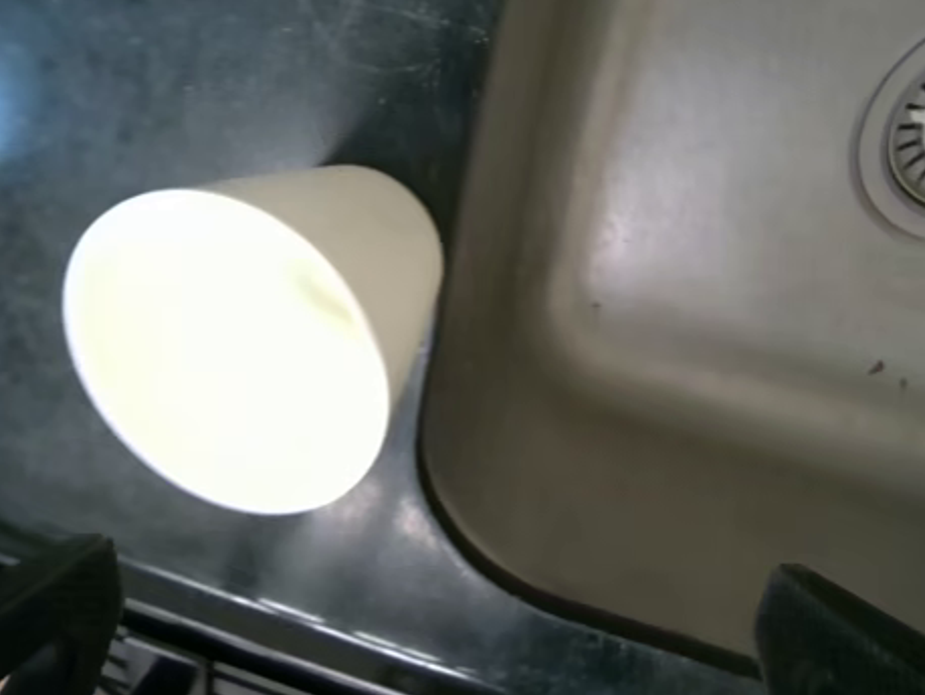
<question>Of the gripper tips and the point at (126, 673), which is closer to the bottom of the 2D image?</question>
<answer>the point at (126, 673)</answer>
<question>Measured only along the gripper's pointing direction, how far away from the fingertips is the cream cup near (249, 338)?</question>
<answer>52 mm</answer>
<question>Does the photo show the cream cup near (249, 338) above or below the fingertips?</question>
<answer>above</answer>
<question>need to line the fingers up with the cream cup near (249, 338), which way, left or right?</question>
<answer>left</answer>
